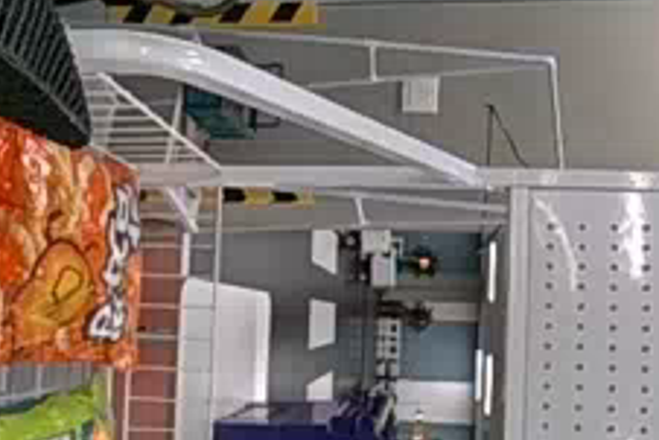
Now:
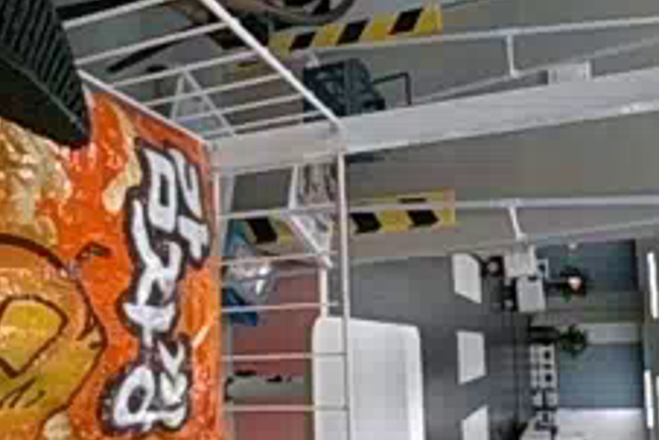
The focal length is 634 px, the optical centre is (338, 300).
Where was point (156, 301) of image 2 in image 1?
[115, 271]
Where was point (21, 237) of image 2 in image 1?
[68, 239]
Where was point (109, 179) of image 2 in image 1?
[102, 207]
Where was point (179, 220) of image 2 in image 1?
[128, 226]
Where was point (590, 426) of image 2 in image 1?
[426, 397]
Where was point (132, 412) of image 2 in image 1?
[98, 329]
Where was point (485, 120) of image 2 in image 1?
[306, 181]
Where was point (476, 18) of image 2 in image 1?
[349, 22]
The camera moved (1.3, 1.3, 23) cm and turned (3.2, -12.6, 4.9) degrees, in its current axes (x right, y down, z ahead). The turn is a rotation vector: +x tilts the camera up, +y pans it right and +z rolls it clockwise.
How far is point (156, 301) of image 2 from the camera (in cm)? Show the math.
In image 1: (115, 271)
Lens distortion: small
Corrected for the turn = (115, 271) rotated by (-3.2, 12.6, -4.9) degrees = (262, 319)
Shift in x = 262 − 156 = 106 px
Pixels from centre = 262 − 338 = -76 px
Depth = (focal length × move right − pixels from centre × move ahead) / shift = (634 × 1.3 − (-76) × 23) / 106 = (824.2 − (-1748)) / 106 = 2572.2 / 106 = 24.3 cm
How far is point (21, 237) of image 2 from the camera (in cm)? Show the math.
In image 1: (68, 239)
Lens distortion: small
Corrected for the turn = (68, 239) rotated by (-3.2, 12.6, -4.9) degrees = (219, 293)
Shift in x = 219 − 21 = 198 px
Pixels from centre = 219 − 338 = -119 px
Depth = (focal length × move right − pixels from centre × move ahead) / shift = (634 × 1.3 − (-119) × 23) / 198 = (824.2 − (-2737)) / 198 = 3561.2 / 198 = 18.0 cm
